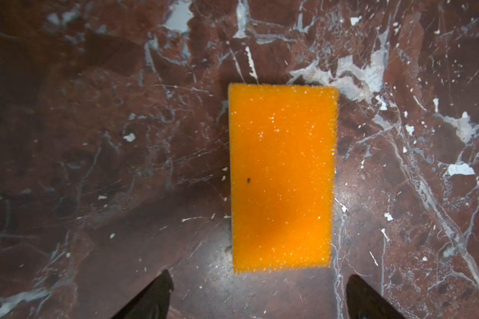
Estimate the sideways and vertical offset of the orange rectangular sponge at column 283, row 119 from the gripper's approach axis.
Move the gripper 1.6 cm right and 6.1 cm up.
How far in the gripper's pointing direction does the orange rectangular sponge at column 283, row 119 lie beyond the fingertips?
6.1 cm or so.
